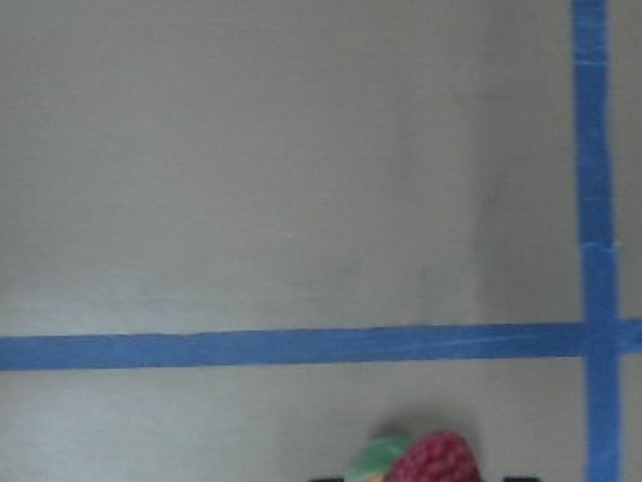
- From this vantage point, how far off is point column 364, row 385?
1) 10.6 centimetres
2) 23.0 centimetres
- 2
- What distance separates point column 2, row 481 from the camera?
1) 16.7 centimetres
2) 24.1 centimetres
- 2
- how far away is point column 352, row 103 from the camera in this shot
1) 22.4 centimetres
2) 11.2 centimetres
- 1
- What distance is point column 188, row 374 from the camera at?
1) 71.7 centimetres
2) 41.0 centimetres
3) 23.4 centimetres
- 3
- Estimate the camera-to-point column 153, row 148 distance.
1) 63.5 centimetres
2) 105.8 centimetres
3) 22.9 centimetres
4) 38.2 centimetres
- 3
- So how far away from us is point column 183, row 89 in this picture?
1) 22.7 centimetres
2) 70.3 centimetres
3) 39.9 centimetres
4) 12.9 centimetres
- 1
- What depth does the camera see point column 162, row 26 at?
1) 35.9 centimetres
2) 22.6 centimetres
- 2
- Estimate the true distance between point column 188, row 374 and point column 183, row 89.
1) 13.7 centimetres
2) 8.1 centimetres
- 2
